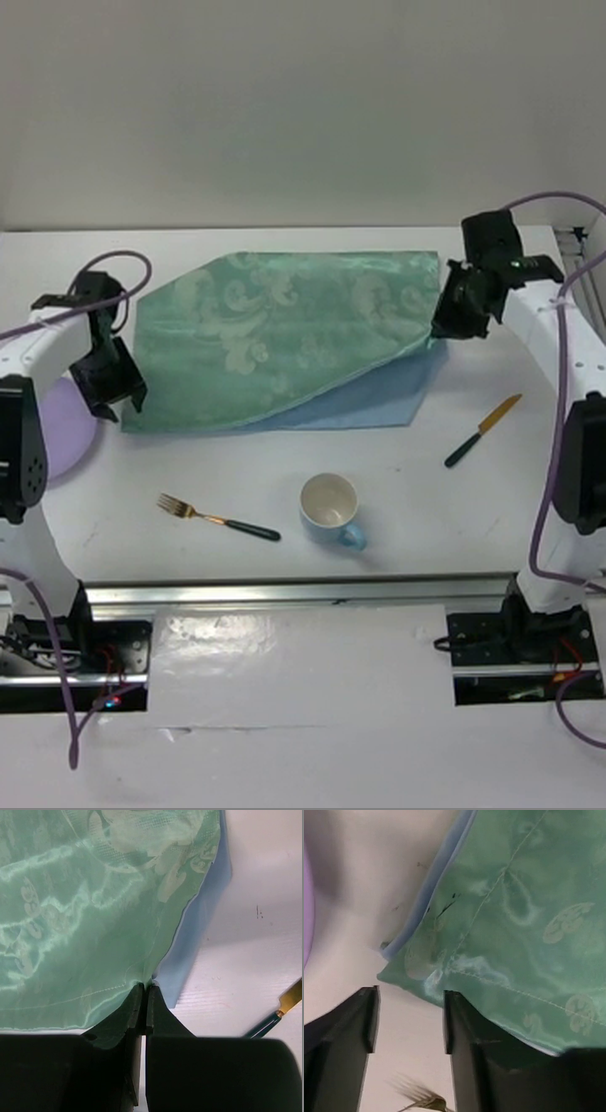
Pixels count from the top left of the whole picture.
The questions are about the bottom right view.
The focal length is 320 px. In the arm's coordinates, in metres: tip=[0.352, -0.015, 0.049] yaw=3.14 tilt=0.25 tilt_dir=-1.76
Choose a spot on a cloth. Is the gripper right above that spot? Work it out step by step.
Cloth: pixel (568, 885)
Where the gripper would land: (408, 954)
Gap right in the picture ~ 0.078 m
Gap up in the picture ~ 0.040 m
Picture right, in the arm's axes = (cos(yaw), sin(yaw)) = (cos(3.14), sin(3.14)) = (-1.000, 0.002)
Picture up, in the arm's axes = (-sin(yaw), cos(yaw)) = (-0.002, -1.000)
Move = gap right * picture right + gap up * picture up = 0.078 * (-1.000, 0.002) + 0.040 * (-0.002, -1.000) = (-0.078, -0.040) m
New position = tip + move = (0.352, -0.015) + (-0.078, -0.040) = (0.274, -0.055) m
Distance to move = sqrt((-0.078)**2 + (-0.040)**2) = 0.088 m
Lined up (within 0.02 m)? 0.088 >= 0.02, so no
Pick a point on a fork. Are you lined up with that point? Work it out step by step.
Fork: pixel (422, 1100)
Where the gripper would land: (408, 954)
Gap right in the picture ~ 0.008 m
Gap up in the picture ~ -0.169 m
Picture right, in the arm's axes = (cos(yaw), sin(yaw)) = (cos(3.14), sin(3.14)) = (-1.000, 0.002)
Picture up, in the arm's axes = (-sin(yaw), cos(yaw)) = (-0.002, -1.000)
Move = gap right * picture right + gap up * picture up = 0.008 * (-1.000, 0.002) + (-0.169) * (-0.002, -1.000) = (-0.008, 0.169) m
New position = tip + move = (0.352, -0.015) + (-0.008, 0.169) = (0.344, 0.154) m
Distance to move = sqrt((-0.008)**2 + 0.169**2) = 0.169 m
Lined up (within 0.02 m)? 0.169 >= 0.02, so no
